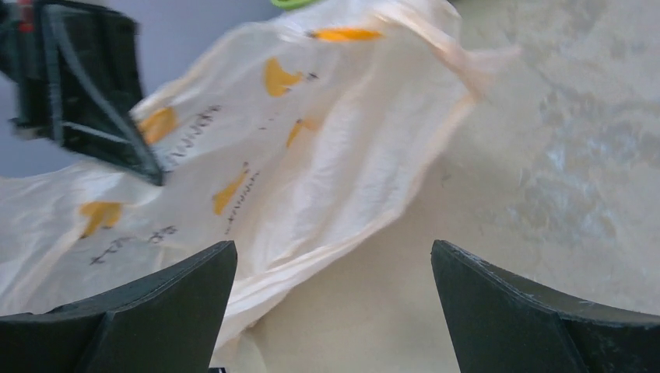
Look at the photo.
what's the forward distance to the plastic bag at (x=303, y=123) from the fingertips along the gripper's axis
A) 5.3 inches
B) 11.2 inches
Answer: A) 5.3 inches
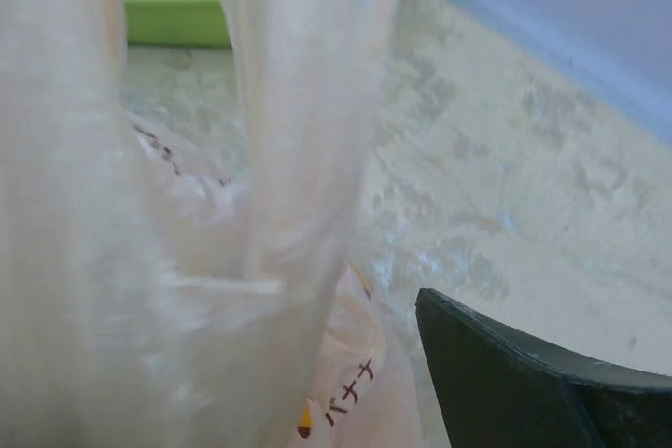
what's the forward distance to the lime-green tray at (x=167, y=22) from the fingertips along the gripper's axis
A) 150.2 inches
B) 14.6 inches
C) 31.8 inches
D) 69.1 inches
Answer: B) 14.6 inches
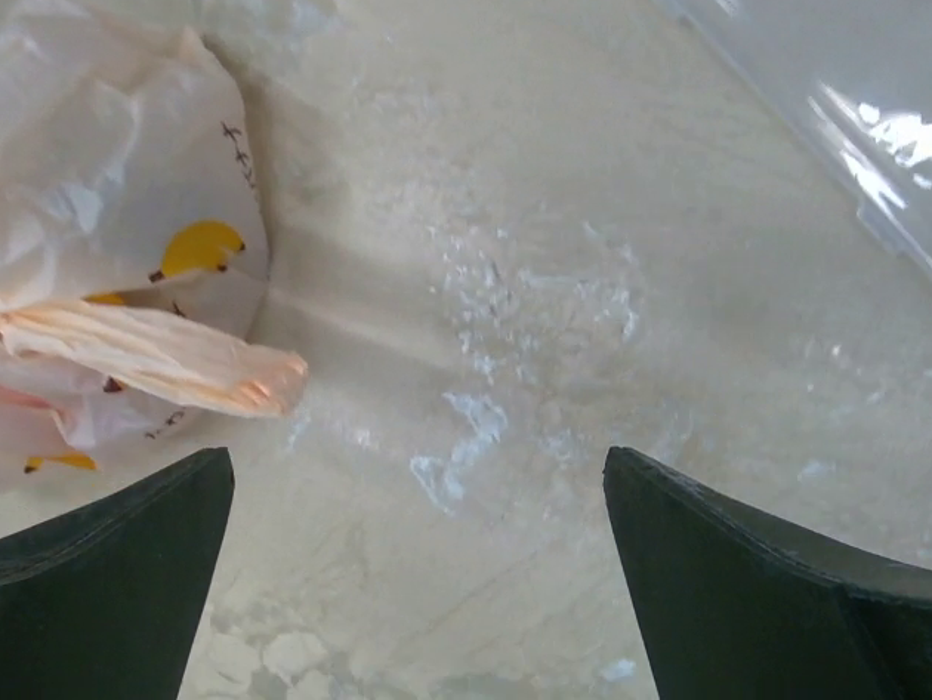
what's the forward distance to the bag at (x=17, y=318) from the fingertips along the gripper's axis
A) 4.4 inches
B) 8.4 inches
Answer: A) 4.4 inches
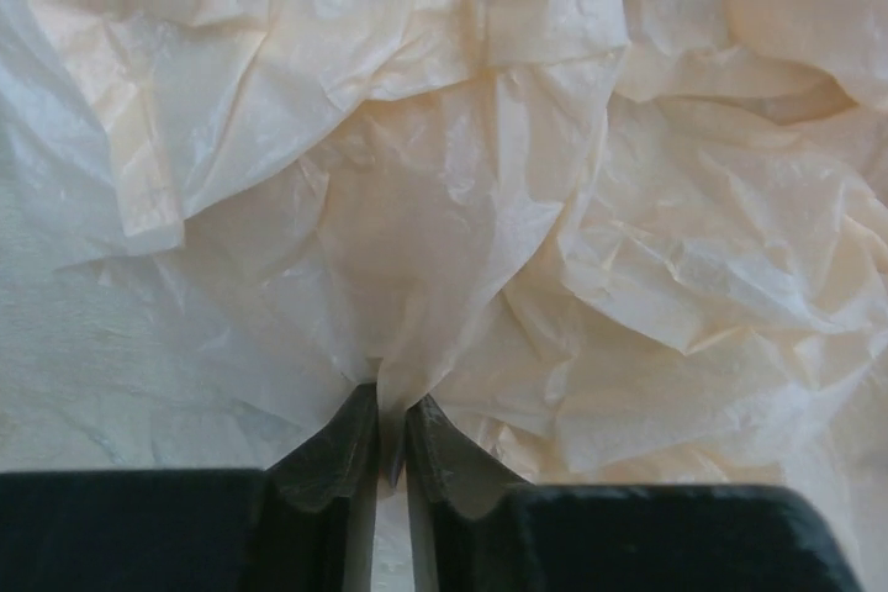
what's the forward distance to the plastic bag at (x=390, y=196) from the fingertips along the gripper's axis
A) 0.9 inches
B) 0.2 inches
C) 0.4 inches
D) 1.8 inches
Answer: A) 0.9 inches
